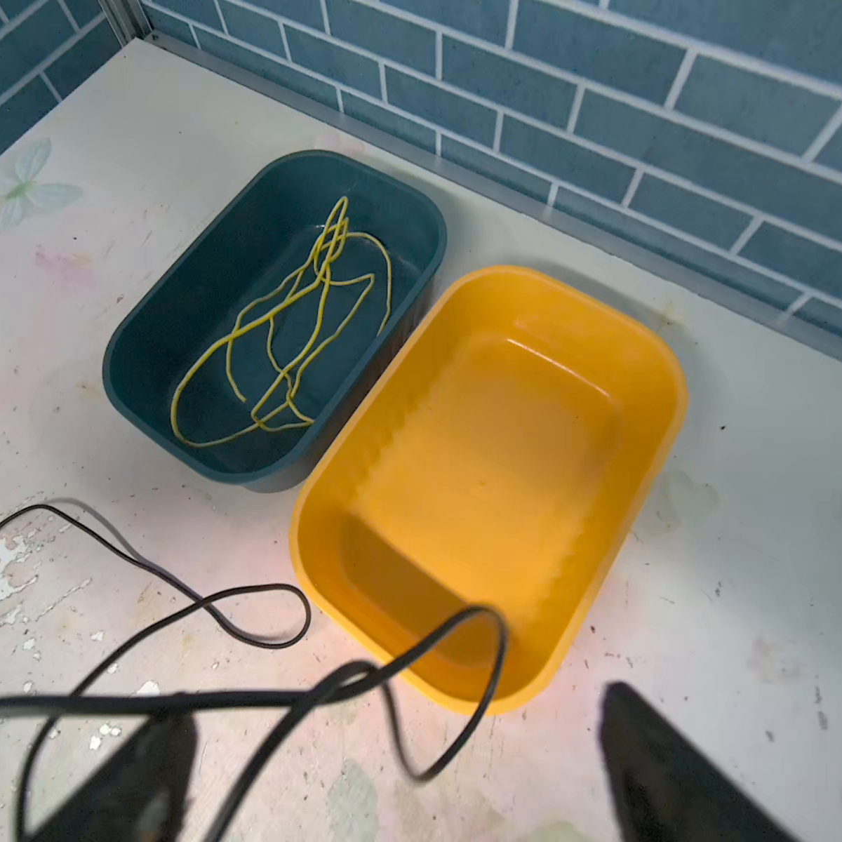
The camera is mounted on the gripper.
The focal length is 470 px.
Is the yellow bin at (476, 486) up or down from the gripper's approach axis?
Move the gripper down.

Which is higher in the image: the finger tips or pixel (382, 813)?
The finger tips are higher in the image.

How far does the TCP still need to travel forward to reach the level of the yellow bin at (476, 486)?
Still 0.224 m.

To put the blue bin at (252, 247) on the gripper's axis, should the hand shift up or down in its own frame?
You'd move up.

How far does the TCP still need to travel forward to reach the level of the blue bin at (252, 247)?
Still 0.355 m.

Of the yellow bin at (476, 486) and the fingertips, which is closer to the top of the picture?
The yellow bin at (476, 486) is nearer the top of the picture than the fingertips.

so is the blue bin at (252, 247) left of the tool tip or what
yes

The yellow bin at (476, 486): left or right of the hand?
Right, as far as I can tell.

